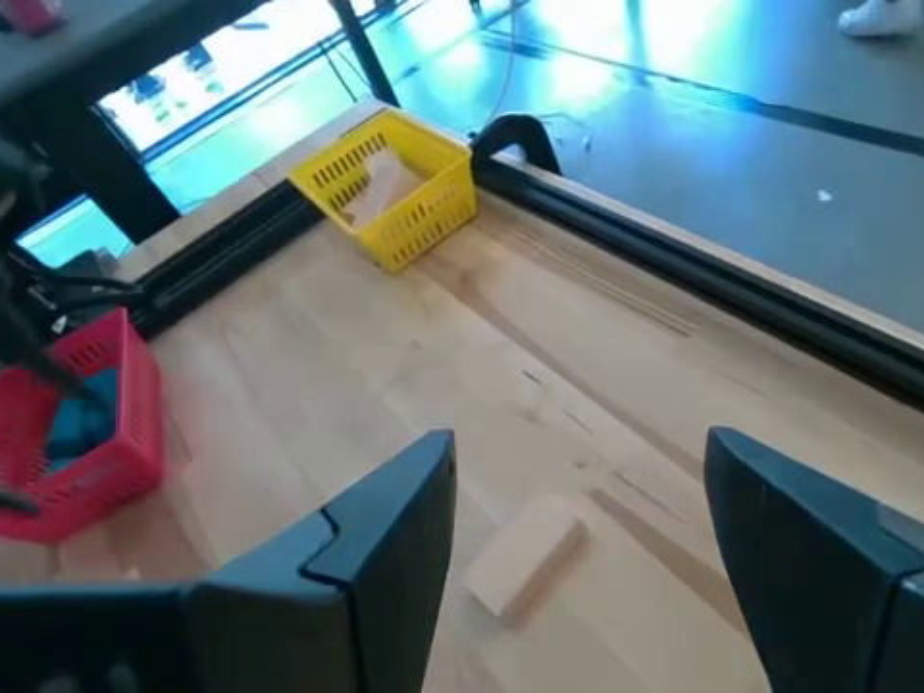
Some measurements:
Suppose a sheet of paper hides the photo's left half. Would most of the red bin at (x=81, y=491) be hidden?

Yes.

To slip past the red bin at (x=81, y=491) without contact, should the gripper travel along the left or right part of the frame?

Right.

